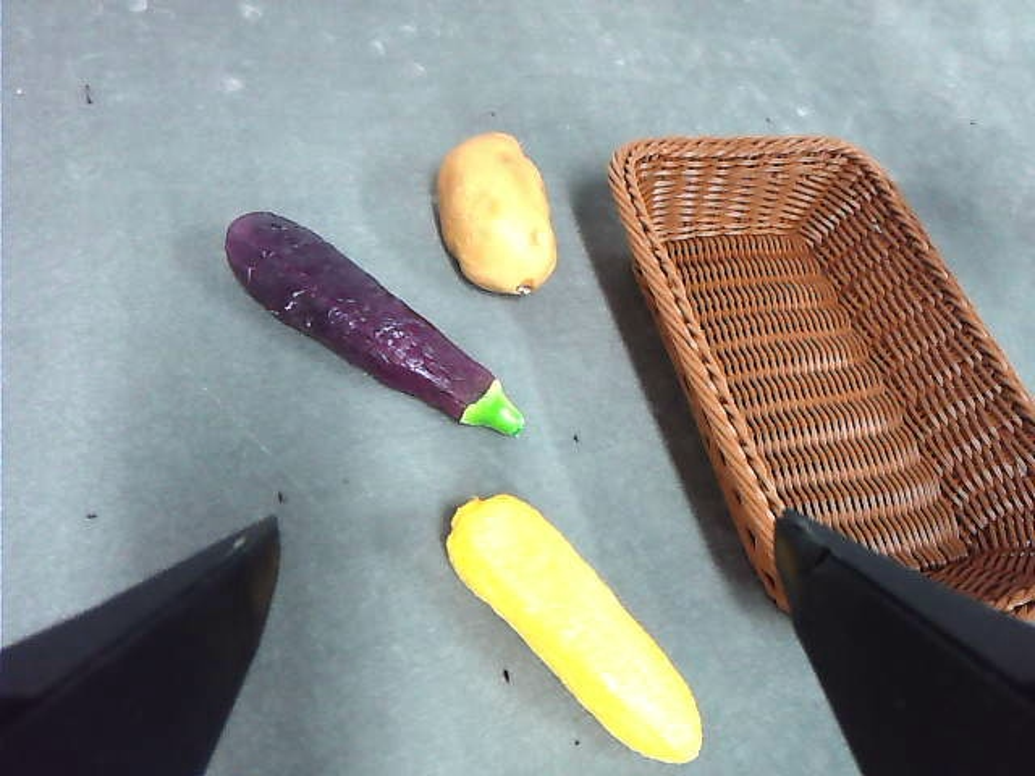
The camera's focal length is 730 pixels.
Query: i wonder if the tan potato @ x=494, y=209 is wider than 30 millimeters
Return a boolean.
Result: True
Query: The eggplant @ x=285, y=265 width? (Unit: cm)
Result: About 3.8 centimeters, judging by the image.
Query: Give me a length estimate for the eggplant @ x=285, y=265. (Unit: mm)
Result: Looks like 172 millimeters.
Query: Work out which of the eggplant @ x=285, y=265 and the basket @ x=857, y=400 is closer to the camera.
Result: the eggplant
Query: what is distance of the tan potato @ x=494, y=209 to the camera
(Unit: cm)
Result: I'd say 38.2 centimeters.
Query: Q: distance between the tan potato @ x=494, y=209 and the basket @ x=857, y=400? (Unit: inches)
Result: About 9.4 inches, straight-line.
